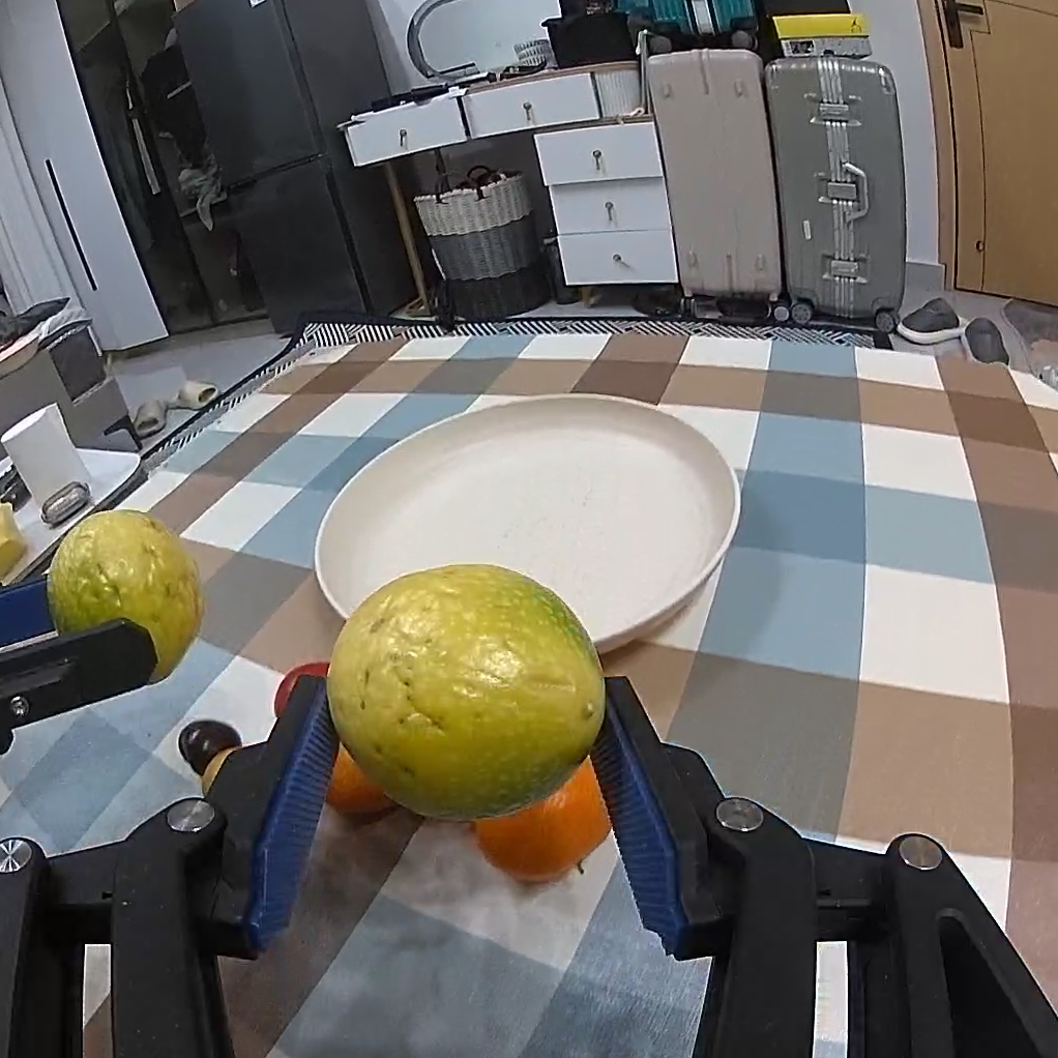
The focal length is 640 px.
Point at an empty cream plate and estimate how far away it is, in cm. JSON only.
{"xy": [681, 465], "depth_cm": 32.3}
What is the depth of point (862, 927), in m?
0.06
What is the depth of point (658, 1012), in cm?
13.6
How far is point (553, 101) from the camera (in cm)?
191.9
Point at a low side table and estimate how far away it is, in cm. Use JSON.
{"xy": [106, 474], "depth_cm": 81.9}
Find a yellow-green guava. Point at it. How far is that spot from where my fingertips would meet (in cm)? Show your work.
Where the fingertips would meet: at (468, 712), depth ≈ 12.9 cm
Yellow-green guava: at (464, 687), depth ≈ 10.0 cm
Forward = object depth - fingertip depth = 10.0 - 12.9 = -2.9 cm
Right of the fingertips ≈ -0.1 cm
Down from the fingertips ≈ -1.2 cm
Total distance = √(forward² + right² + down²) = √((-2.9)² + (-0.1)² + (-1.2)²) = 3.1 cm
